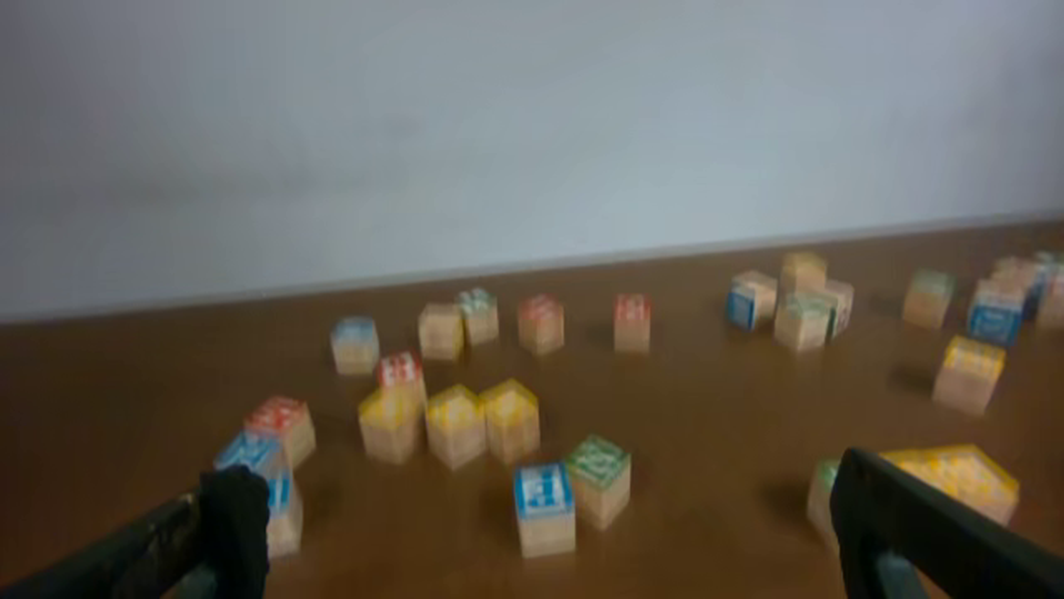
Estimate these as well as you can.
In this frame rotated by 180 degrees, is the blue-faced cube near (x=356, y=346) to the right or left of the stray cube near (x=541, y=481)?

Right.

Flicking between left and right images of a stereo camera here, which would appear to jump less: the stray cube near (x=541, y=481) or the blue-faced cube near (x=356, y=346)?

The blue-faced cube.

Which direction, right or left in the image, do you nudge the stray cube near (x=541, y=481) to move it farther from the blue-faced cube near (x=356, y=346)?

Right.

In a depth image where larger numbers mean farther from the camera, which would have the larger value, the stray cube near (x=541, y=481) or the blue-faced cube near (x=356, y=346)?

The blue-faced cube.

